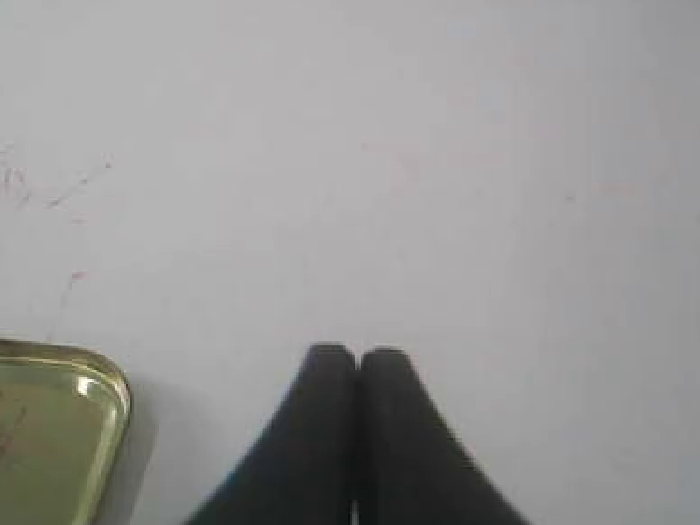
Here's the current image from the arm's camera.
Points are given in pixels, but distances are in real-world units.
(1) Estimate the distance that separates the spot at pixel (83, 336) and the spot at pixel (347, 230). Roughly is fine. Write numbers in words.
Solution: one hundred twenty-three millimetres
(2) Find the distance between the spot at pixel (83, 336) and the camera. Roughly is fine. Write numbers in words.
Solution: three hundred thirty-six millimetres
(3) How far does the camera sit from the spot at pixel (529, 114)? Roughly is fine. Write numbers in words.
Solution: four hundred ninety-four millimetres
